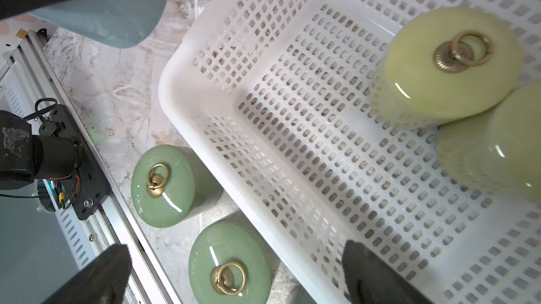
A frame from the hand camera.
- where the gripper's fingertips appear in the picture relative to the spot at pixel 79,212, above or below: below
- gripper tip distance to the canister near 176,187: 142 millimetres
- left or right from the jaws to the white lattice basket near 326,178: right
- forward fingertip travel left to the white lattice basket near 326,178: 147 millimetres
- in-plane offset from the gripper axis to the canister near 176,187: 62 millimetres to the left / 62 millimetres down
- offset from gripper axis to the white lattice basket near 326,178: 101 millimetres to the right / 79 millimetres down
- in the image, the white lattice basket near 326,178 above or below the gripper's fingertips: above
